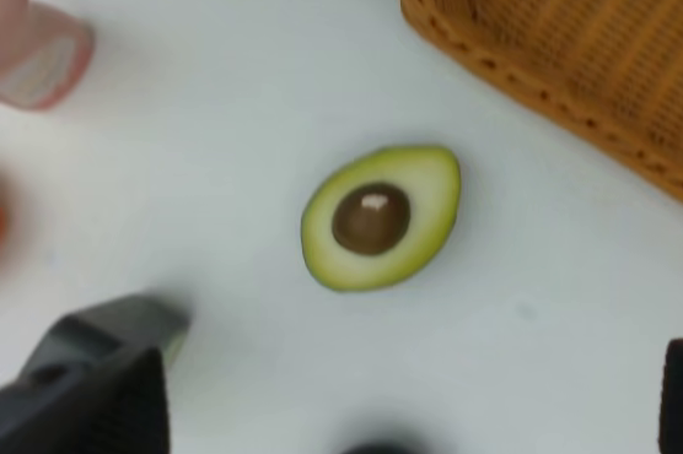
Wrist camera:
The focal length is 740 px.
**Question:** Does the ray from the fingers go within 5 centimetres of the tan basket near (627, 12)? Write 1 for yes and 0 for no.
**Answer:** 0

**Question:** How far must the jaws travel forward to reach the level of the tan basket? Measure in cm.
**Answer:** 30.5

**Question:** Am I, at my fingertips, closer than 20 centimetres to the bottle near (44, 43)? Write 1 for yes and 0 for no.
**Answer:** 0

